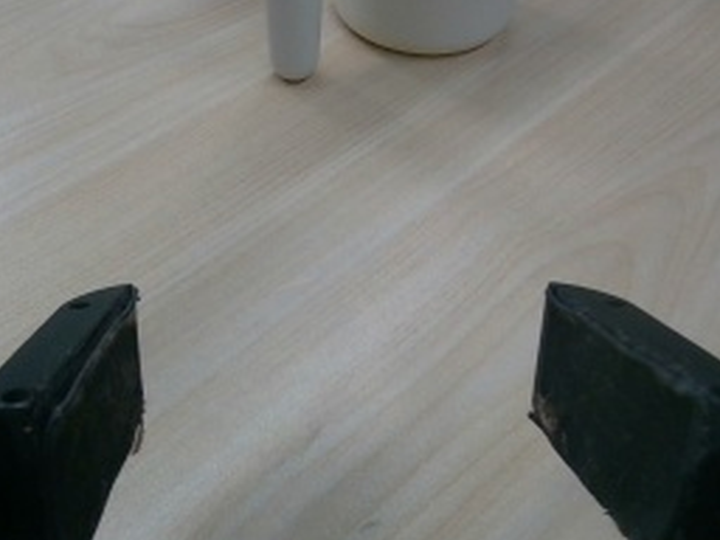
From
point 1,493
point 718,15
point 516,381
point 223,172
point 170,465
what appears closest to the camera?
point 1,493

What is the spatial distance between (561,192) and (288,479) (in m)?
0.123

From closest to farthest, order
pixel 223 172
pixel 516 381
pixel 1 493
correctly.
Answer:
pixel 1 493 < pixel 516 381 < pixel 223 172

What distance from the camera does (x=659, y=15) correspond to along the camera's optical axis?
0.874 ft

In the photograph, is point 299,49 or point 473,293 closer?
point 473,293

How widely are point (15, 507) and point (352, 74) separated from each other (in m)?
0.193

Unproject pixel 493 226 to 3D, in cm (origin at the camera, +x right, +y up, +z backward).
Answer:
(3.9, 1.3, -18.7)

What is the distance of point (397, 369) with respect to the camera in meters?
0.155

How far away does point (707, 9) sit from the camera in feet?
0.890

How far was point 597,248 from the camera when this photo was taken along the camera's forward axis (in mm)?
185

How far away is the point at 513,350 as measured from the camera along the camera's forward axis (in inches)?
6.36

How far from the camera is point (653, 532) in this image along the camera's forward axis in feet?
0.252

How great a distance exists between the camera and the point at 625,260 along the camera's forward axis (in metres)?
0.184

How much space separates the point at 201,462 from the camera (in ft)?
0.443

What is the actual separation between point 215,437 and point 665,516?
9.5 cm

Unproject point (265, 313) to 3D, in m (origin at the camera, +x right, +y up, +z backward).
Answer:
(-0.025, -0.012, -0.160)

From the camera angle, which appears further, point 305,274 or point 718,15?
point 718,15

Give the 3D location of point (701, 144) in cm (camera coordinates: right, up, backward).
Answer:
(11.4, 4.2, -21.8)

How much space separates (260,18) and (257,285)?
132mm

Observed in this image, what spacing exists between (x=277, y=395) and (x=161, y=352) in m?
0.032

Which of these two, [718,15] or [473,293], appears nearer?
[473,293]

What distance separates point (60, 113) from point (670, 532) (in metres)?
0.206

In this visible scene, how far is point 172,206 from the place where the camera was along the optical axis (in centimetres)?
18.0
